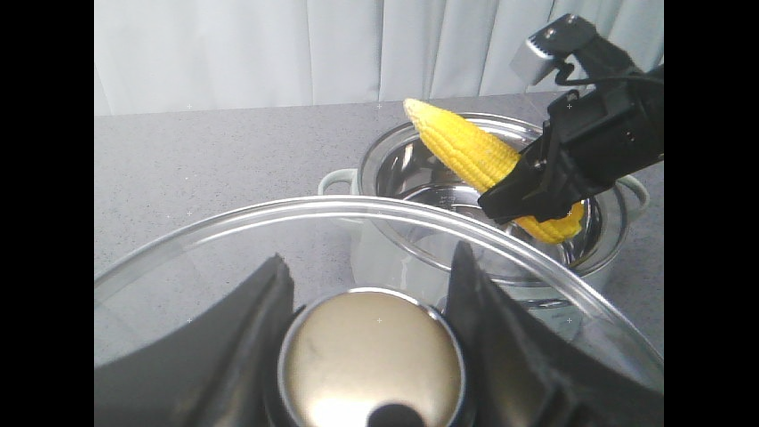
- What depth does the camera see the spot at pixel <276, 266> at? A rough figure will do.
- I'd estimate 112 mm.
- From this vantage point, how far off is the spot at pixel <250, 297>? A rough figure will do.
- It's about 94 mm away.
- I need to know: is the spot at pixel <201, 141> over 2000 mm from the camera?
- no
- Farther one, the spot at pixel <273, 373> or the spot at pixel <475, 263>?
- The spot at pixel <475, 263> is further.
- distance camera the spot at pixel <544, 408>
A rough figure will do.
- 69 mm.
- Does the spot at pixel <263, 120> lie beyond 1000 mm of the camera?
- no
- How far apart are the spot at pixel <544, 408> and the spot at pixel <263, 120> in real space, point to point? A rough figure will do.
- approx 694 mm
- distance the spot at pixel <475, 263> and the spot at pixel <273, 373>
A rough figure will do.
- approx 56 mm
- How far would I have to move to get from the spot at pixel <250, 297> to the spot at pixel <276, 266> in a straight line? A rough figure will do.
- 18 mm or so.
